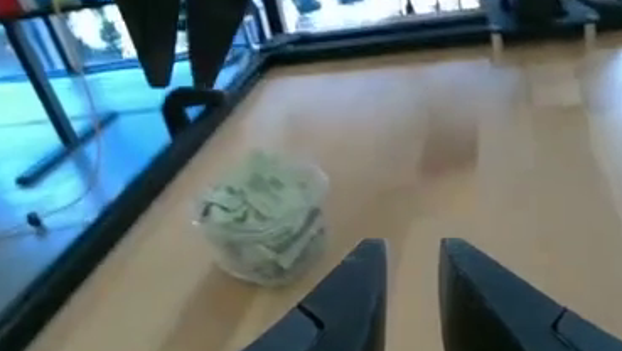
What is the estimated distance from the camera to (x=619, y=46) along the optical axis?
59.0cm

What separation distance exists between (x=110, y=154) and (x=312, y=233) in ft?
8.659

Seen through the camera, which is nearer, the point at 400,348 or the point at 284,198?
the point at 400,348

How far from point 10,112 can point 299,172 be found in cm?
382.5

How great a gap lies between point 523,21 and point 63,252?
568 millimetres

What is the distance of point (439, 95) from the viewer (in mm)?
580

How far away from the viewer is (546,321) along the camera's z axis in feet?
0.221

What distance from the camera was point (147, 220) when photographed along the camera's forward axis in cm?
48.1

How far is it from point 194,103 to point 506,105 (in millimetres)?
351

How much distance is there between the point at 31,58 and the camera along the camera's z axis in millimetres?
2745

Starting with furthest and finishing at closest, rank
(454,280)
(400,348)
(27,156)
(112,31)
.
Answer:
(112,31)
(27,156)
(400,348)
(454,280)

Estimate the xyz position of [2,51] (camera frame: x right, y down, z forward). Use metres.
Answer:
(-2.188, -0.883, 3.983)

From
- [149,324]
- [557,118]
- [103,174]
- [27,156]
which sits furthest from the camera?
[27,156]

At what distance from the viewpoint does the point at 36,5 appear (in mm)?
2122

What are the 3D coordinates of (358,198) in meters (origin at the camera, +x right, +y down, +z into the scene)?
(0.039, 0.018, 0.440)

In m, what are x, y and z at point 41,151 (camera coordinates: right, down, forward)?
(-1.441, -0.132, 3.003)

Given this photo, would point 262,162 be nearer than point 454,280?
No

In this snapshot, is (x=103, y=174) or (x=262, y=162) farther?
(x=103, y=174)

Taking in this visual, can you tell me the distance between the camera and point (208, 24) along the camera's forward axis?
0.842 feet

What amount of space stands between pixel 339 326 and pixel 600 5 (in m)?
0.707

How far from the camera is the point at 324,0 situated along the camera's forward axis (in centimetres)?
329.8

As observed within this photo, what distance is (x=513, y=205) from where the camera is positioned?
390mm

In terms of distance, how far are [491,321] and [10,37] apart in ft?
9.871
